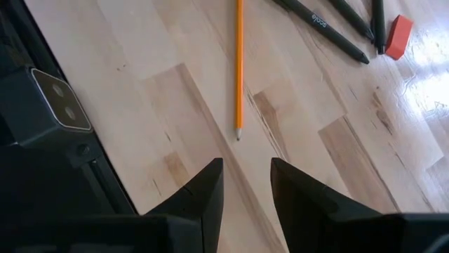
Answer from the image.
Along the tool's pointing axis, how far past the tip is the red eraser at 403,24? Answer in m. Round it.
about 0.19 meters
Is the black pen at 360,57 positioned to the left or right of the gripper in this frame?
right
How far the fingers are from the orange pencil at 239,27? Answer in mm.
about 159 millimeters
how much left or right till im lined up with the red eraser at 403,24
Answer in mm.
right: 190 millimeters
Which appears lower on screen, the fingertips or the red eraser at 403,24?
the fingertips
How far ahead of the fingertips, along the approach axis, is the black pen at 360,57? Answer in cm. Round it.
about 16 centimeters
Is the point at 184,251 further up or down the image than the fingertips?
down
